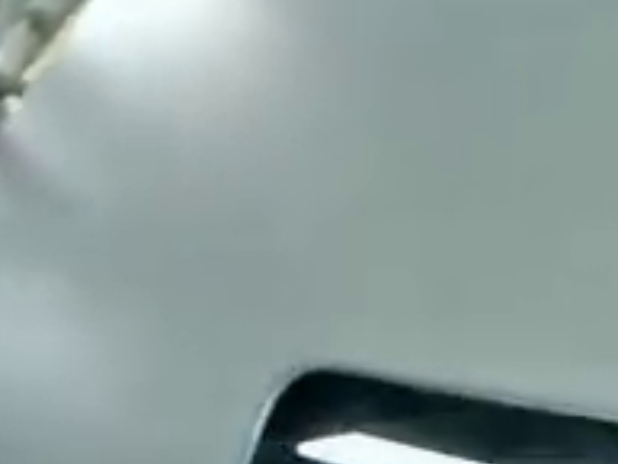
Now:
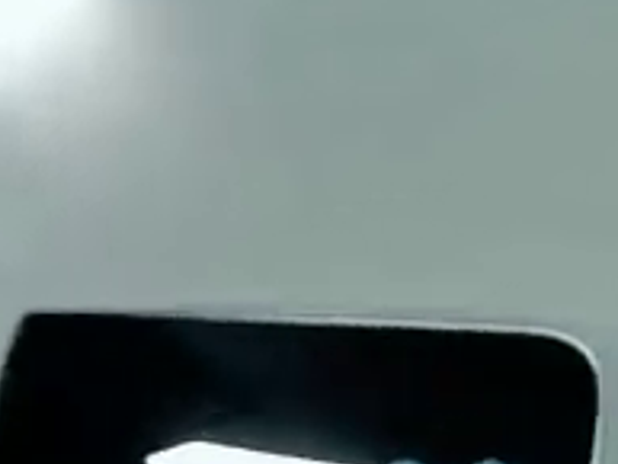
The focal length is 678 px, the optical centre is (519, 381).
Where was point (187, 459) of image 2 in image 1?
out of view
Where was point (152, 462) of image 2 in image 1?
out of view
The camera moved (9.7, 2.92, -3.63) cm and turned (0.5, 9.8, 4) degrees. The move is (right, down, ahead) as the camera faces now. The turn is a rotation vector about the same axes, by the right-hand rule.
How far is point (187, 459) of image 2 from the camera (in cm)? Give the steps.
Match in image 1: out of view, so can't triangulate
Estimated depth ≈ 17.1 cm
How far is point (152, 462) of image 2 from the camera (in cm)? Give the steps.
Match in image 1: out of view, so can't triangulate
Estimated depth ≈ 17.4 cm
